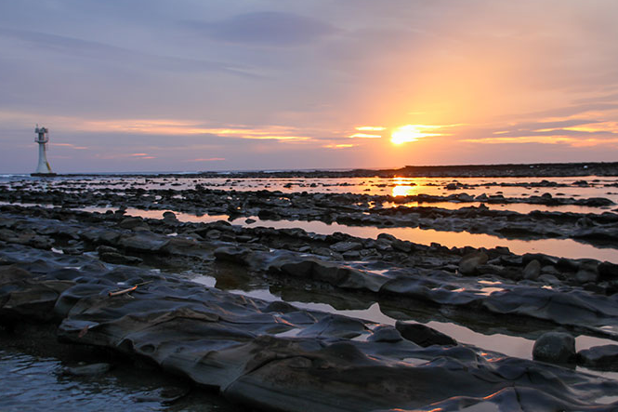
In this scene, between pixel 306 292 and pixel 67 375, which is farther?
pixel 306 292

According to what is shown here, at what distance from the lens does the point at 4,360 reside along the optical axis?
13.2 ft

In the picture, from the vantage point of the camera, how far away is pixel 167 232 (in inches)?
519

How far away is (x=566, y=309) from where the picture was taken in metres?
5.33

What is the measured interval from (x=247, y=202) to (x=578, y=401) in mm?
21532

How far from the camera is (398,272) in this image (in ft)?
23.5

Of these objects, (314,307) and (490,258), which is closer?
(314,307)

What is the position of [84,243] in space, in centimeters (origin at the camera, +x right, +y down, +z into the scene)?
(-569, 94, 1134)

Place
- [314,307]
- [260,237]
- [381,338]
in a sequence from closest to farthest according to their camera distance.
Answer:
[381,338]
[314,307]
[260,237]

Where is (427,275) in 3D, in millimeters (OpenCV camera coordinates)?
(1857, 1099, 7011)

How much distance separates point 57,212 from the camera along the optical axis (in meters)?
17.8

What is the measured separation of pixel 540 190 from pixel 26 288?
31400 millimetres

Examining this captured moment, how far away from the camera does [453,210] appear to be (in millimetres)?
17636

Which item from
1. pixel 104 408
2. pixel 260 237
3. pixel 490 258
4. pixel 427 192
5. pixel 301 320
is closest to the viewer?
pixel 104 408

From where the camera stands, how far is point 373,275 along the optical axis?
689 centimetres

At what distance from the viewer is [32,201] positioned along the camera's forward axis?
2640 cm

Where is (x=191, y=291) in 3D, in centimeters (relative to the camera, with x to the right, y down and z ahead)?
(-147, 107, 560)

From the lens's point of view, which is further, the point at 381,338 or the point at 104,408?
the point at 381,338

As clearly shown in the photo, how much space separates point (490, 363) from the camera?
11.4ft

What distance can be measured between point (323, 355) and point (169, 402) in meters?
1.18

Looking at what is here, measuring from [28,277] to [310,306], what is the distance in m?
3.81

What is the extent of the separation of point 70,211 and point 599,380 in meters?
19.2

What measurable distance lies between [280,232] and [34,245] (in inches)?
230
